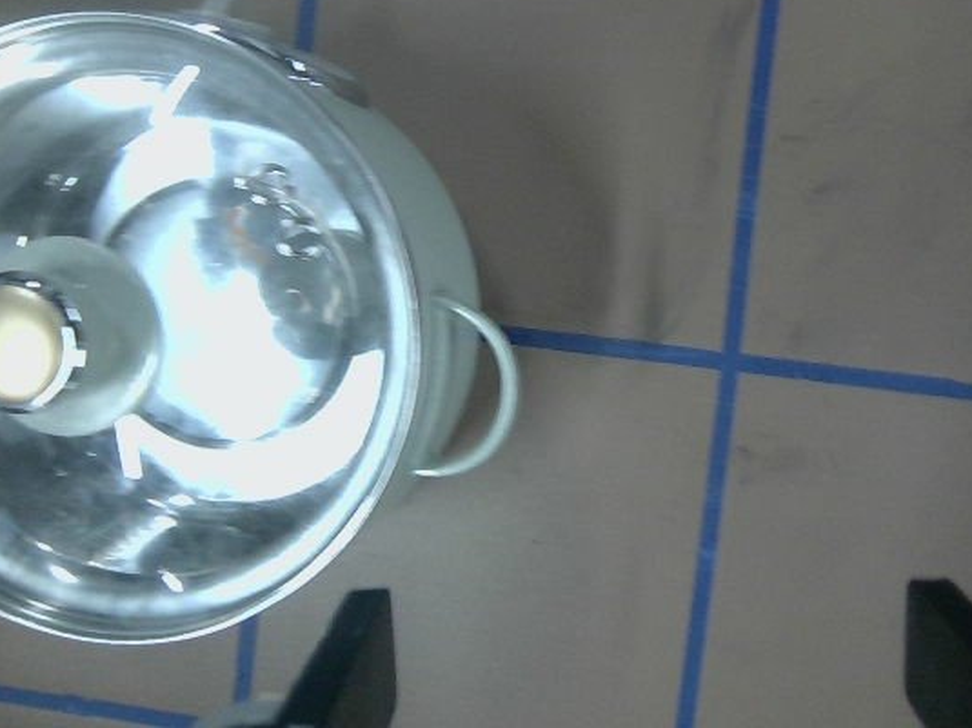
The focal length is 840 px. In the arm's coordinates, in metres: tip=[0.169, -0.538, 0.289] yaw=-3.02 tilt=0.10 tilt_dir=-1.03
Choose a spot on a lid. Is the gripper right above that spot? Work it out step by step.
Lid: at (233, 456)
Where the gripper would land: (627, 401)
Gap right in the image ≈ -0.181 m
Gap up in the image ≈ -0.015 m
Image right, in the arm's axes = (cos(yaw), sin(yaw)) = (cos(-3.02), sin(-3.02)) = (-0.993, -0.121)
Image up, in the arm's axes = (-sin(yaw), cos(yaw)) = (0.121, -0.993)
Move = gap right × image right + gap up × image up = -0.181 × (-0.993, -0.121) + (-0.015) × (0.121, -0.993) = (0.178, 0.037) m
Goal = tip + move = (0.169, -0.538) + (0.178, 0.037) = (0.347, -0.501) m
Length of the move = √(0.178² + 0.037²) = 0.182 m
Lined up (within 0.02 m)? 0.182 ≥ 0.02, so no
